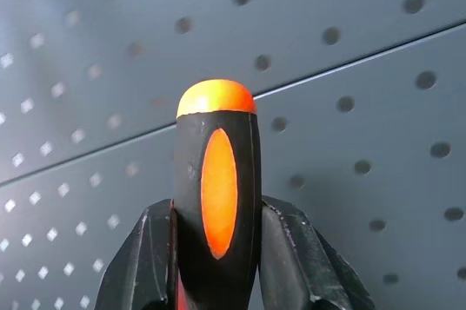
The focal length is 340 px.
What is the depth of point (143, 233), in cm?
8.1
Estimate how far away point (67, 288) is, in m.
0.22
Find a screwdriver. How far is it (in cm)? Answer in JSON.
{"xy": [218, 221], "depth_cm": 8.6}
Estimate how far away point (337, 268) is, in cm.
7.0
